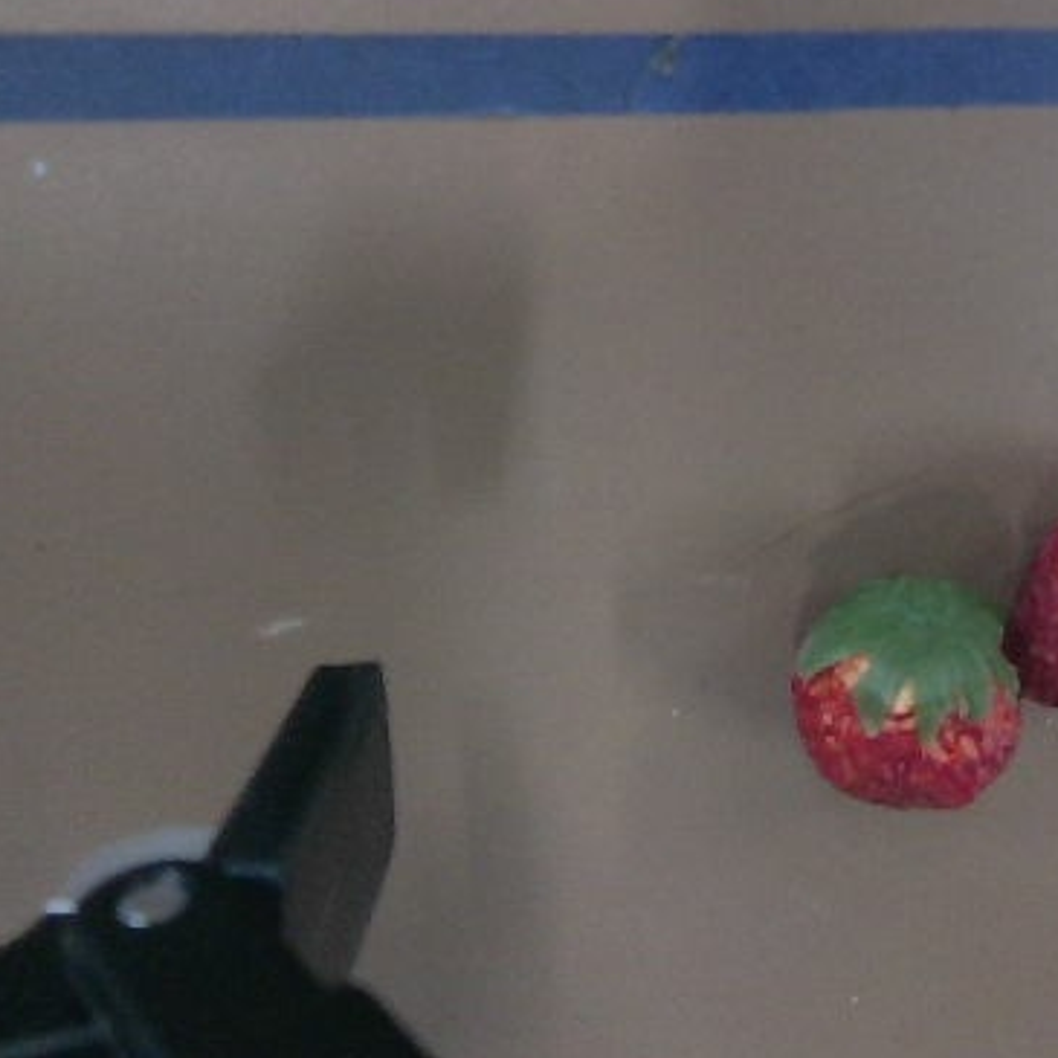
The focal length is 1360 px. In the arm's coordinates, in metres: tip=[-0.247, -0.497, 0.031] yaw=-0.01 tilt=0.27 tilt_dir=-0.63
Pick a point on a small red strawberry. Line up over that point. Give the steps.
Small red strawberry: pixel (908, 711)
Going straight down, the gripper lands at: (728, 555)
Gap right in the picture ≈ 0.018 m
Gap up in the picture ≈ -0.011 m
Picture right, in the arm's axes = (cos(yaw), sin(yaw)) = (cos(-0.01), sin(-0.01)) = (1.000, -0.010)
Picture up, in the arm's axes = (-sin(yaw), cos(yaw)) = (0.010, 1.000)
Move = gap right × picture right + gap up × picture up = 0.018 × (1.000, -0.010) + (-0.011) × (0.010, 1.000) = (0.018, -0.011) m
New position = tip + move = (-0.247, -0.497) + (0.018, -0.011) = (-0.229, -0.508) m
Distance to move = √(0.018² + (-0.011)²) = 0.021 m
Lined up before moving (within 0.02 m)? 0.021 ≥ 0.02, so no
